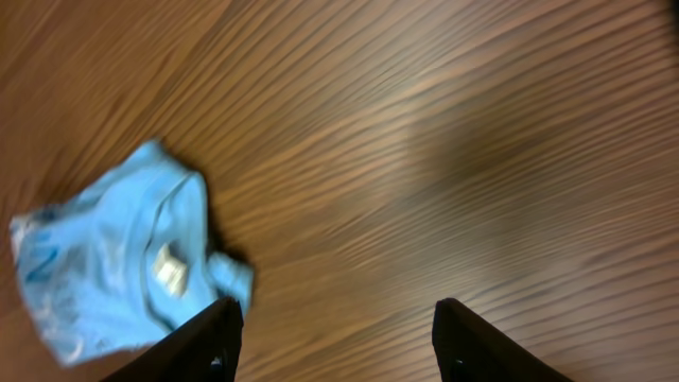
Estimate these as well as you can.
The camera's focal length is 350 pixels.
- Quick one: lateral offset from the jaws to the blue fabric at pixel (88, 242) in m? Digits only. Use signs: + is right.
= -0.23
- you're the gripper. is the small white tag less than 0.4 m from your fingertips?
= yes
- distance from camera to the blue fabric in m? Digits only.
= 0.31
